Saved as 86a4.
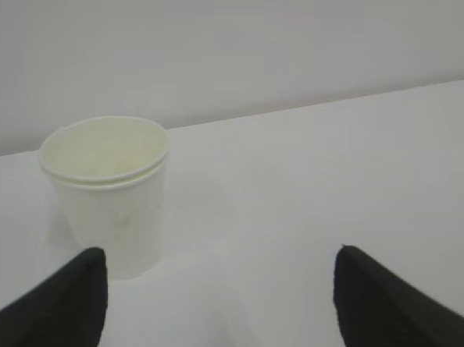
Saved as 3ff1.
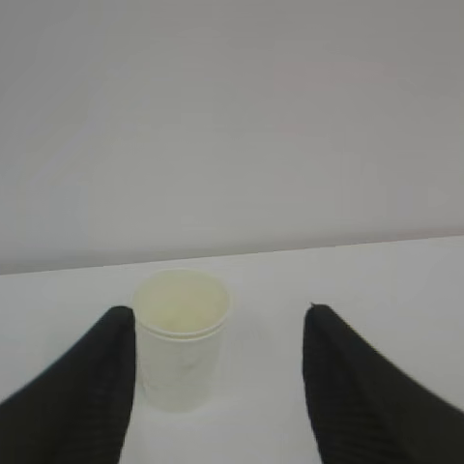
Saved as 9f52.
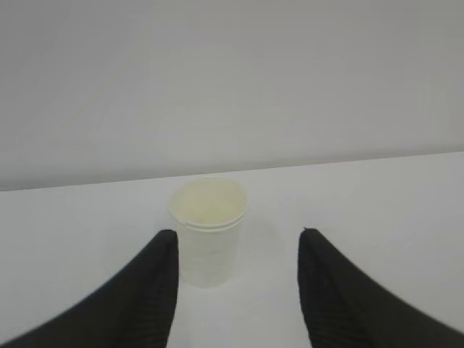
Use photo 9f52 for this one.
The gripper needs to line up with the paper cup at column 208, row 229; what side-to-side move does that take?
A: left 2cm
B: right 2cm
A
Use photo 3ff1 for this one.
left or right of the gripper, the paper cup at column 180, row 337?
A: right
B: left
B
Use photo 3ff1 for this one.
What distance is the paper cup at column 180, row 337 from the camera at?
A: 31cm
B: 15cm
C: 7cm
A
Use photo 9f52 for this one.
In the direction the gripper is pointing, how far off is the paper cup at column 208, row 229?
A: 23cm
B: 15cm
B
